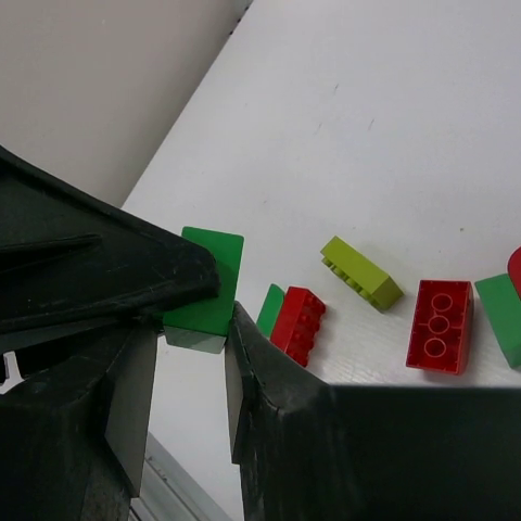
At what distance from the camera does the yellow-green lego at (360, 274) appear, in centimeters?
Close to 32.3 cm.
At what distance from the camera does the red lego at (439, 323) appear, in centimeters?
Close to 28.3 cm.
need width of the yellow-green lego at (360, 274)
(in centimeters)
Approximately 2.5 cm.
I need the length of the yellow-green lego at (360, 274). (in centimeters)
Around 7.1 cm long.
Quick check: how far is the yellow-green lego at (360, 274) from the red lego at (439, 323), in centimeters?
That's roughly 6.4 cm.
